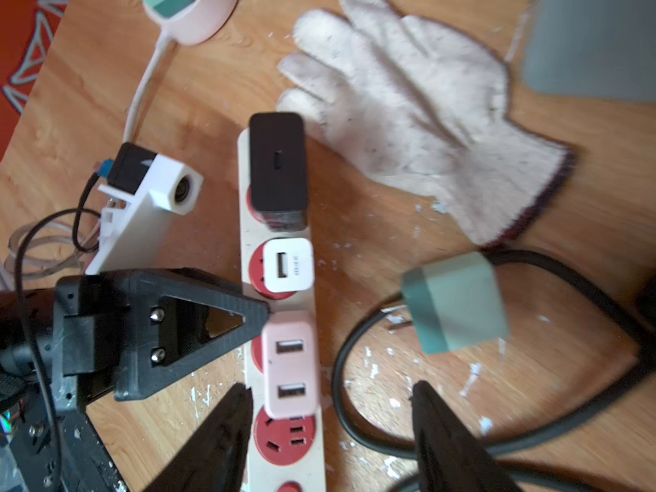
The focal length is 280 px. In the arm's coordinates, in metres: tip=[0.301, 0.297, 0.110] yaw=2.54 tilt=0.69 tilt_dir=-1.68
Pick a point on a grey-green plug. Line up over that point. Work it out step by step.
Grey-green plug: at (455, 302)
Going straight down, the gripper lands at: (384, 341)
Offset right in the image ~ 0.043 m
Offset up in the image ~ 0.027 m
Image right, in the arm's axes = (cos(yaw), sin(yaw)) = (cos(2.54), sin(2.54)) = (-0.824, 0.566)
Image up, in the arm's axes = (-sin(yaw), cos(yaw)) = (-0.566, -0.824)
Move = offset right * image right + offset up * image up = 0.043 * (-0.824, 0.566) + 0.027 * (-0.566, -0.824) = (-0.051, 0.002) m
Goal = tip + move = (0.301, 0.297) + (-0.051, 0.002) = (0.250, 0.299) m
Length of the move = sqrt((-0.051)**2 + 0.002**2) = 0.051 m
Lined up to begin with (within 0.02 m)? 0.051 >= 0.02, so no
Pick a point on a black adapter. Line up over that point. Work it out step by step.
Black adapter: at (279, 165)
Going straight down, the gripper lands at: (384, 341)
Offset right in the image ~ -0.033 m
Offset up in the image ~ 0.087 m
Image right, in the arm's axes = (cos(yaw), sin(yaw)) = (cos(2.54), sin(2.54)) = (-0.824, 0.566)
Image up, in the arm's axes = (-sin(yaw), cos(yaw)) = (-0.566, -0.824)
Move = offset right * image right + offset up * image up = -0.033 * (-0.824, 0.566) + 0.087 * (-0.566, -0.824) = (-0.022, -0.090) m
Goal = tip + move = (0.301, 0.297) + (-0.022, -0.090) = (0.279, 0.207) m
Length of the move = sqrt((-0.022)**2 + (-0.090)**2) = 0.093 m
Lined up to begin with (within 0.02 m)? 0.093 >= 0.02, so no
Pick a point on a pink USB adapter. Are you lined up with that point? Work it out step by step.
Pink USB adapter: at (290, 363)
Going straight down, the gripper lands at: (384, 341)
Offset right in the image ~ -0.029 m
Offset up in the image ~ 0.002 m
Image right, in the arm's axes = (cos(yaw), sin(yaw)) = (cos(2.54), sin(2.54)) = (-0.824, 0.566)
Image up, in the arm's axes = (-sin(yaw), cos(yaw)) = (-0.566, -0.824)
Move = offset right * image right + offset up * image up = -0.029 * (-0.824, 0.566) + 0.002 * (-0.566, -0.824) = (0.023, -0.018) m
Goal = tip + move = (0.301, 0.297) + (0.023, -0.018) = (0.324, 0.279) m
Length of the move = sqrt(0.023**2 + (-0.018)**2) = 0.029 m
Lined up (within 0.02 m)? 0.029 >= 0.02, so no
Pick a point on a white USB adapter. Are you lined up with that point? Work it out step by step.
White USB adapter: at (288, 263)
Going straight down, the gripper lands at: (384, 341)
Offset right in the image ~ -0.036 m
Offset up in the image ~ 0.046 m
Image right, in the arm's axes = (cos(yaw), sin(yaw)) = (cos(2.54), sin(2.54)) = (-0.824, 0.566)
Image up, in the arm's axes = (-sin(yaw), cos(yaw)) = (-0.566, -0.824)
Move = offset right * image right + offset up * image up = -0.036 * (-0.824, 0.566) + 0.046 * (-0.566, -0.824) = (0.004, -0.058) m
Goal = tip + move = (0.301, 0.297) + (0.004, -0.058) = (0.305, 0.239) m
Length of the move = sqrt(0.004**2 + (-0.058)**2) = 0.058 m
Lined up (within 0.02 m)? 0.058 >= 0.02, so no
